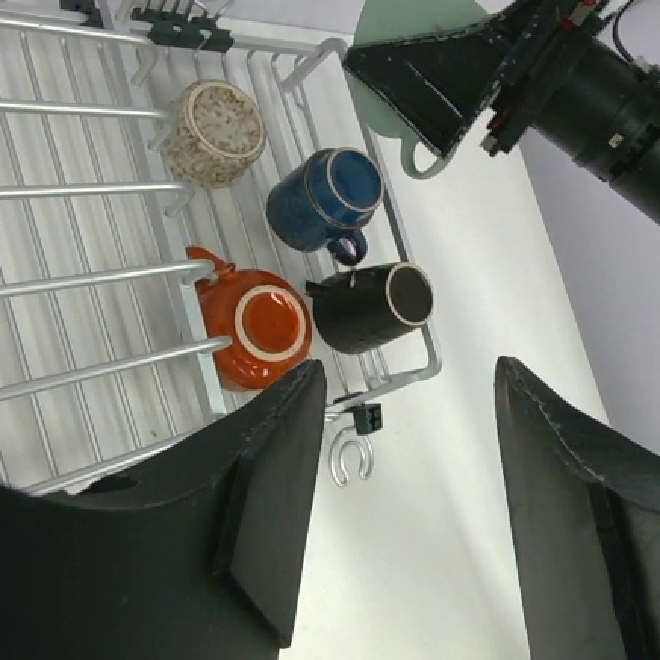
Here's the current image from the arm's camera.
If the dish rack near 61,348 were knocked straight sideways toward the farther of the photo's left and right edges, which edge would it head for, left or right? right
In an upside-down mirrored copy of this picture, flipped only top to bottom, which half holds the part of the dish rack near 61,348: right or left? left
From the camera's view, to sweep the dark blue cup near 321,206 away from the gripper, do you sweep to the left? yes
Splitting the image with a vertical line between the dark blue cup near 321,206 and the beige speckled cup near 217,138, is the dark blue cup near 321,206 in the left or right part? right
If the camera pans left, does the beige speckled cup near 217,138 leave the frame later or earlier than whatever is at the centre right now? later
